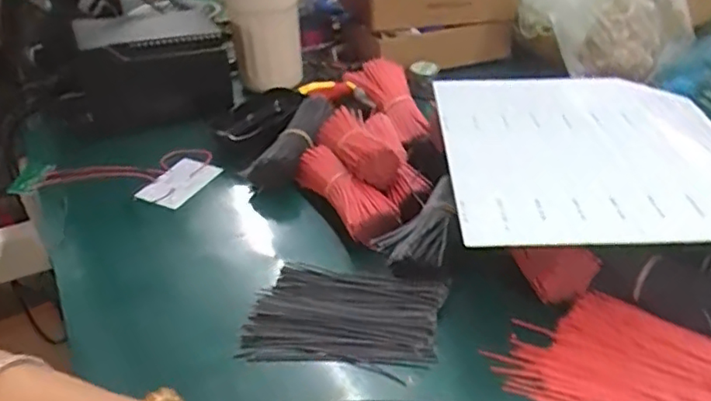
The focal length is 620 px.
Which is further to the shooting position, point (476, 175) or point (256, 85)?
point (256, 85)

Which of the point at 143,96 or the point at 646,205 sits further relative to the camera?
the point at 143,96

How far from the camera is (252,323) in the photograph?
1.339 feet

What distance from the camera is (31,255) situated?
0.666m

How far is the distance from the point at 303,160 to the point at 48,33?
0.410m

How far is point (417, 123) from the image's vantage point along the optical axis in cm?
58.0

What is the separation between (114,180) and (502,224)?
0.360m

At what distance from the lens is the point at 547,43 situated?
0.708 m

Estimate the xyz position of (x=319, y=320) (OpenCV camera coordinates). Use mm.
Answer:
(-24, 79, 412)

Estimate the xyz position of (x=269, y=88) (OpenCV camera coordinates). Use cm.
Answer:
(-9.5, -12.4, 68.6)

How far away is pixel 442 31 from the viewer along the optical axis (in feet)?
2.332

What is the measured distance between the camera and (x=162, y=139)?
1.999ft

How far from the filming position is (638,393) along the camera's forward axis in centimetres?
35.7

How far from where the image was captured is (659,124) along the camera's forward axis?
477mm

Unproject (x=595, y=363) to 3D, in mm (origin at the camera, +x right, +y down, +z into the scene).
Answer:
(145, 98, 374)

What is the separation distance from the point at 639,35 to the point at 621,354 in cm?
44.6

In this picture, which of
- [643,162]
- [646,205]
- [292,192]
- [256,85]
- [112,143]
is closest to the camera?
[646,205]

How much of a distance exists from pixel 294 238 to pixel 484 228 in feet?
0.757

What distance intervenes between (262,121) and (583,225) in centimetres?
35.9

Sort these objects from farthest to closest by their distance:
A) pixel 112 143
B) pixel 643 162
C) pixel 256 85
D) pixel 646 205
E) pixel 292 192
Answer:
pixel 256 85 > pixel 112 143 > pixel 292 192 > pixel 643 162 > pixel 646 205

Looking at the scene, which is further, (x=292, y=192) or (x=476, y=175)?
(x=292, y=192)

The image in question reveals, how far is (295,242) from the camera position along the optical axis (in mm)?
557

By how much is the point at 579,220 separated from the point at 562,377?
0.094 m
